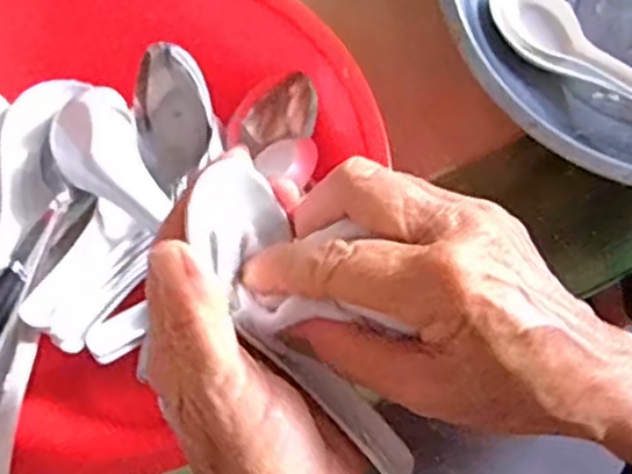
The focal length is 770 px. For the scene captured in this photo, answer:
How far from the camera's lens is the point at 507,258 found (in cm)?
24.6

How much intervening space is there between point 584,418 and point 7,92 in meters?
0.326

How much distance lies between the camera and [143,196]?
37.7 cm

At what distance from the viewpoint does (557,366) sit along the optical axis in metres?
0.237

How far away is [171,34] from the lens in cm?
41.1

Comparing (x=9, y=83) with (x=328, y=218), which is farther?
(x=9, y=83)

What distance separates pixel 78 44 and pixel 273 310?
222 mm

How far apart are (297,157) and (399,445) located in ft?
0.551

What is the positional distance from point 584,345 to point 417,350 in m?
0.054

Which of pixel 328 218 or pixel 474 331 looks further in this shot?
pixel 328 218

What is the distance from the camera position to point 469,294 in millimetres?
228

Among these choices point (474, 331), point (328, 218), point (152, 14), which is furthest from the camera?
point (152, 14)

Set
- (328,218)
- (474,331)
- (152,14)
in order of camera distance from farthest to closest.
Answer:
(152,14) → (328,218) → (474,331)

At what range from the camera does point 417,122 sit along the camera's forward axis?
0.468m

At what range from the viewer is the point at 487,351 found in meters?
0.233

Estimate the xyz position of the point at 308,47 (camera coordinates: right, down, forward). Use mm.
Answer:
(-2, -93, 387)

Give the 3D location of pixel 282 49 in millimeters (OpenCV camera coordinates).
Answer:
(-15, -94, 395)

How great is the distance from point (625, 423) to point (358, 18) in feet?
1.046

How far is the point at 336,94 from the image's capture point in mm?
387

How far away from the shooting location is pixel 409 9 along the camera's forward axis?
0.475 m

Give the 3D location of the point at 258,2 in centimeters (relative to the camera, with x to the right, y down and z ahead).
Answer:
(-2.7, -11.6, 39.4)

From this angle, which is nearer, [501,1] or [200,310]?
[200,310]

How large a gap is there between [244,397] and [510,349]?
84 mm
